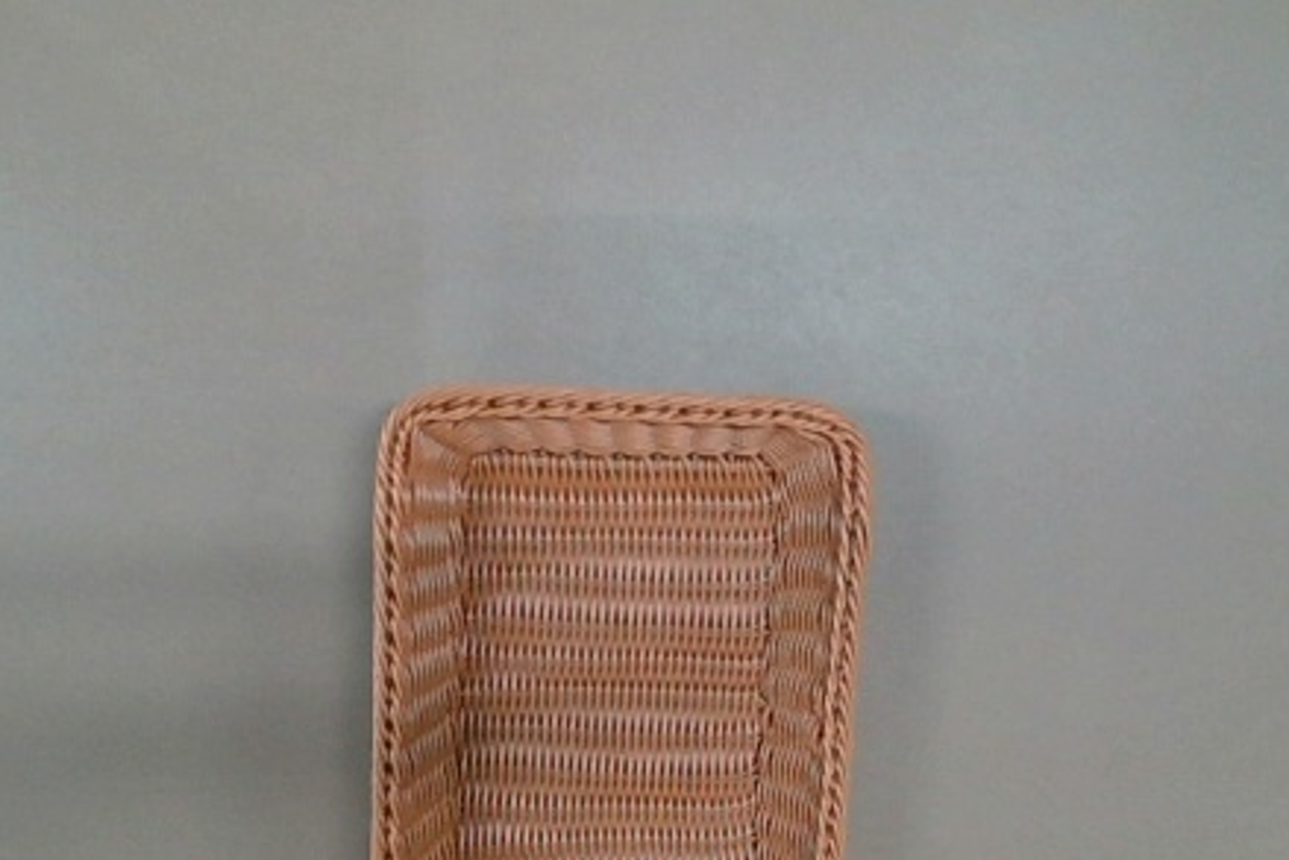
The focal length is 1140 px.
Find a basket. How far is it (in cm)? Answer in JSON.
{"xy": [621, 576], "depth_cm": 62.5}
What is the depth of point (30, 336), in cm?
59.6
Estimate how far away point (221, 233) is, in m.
0.59
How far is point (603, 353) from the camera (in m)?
0.61
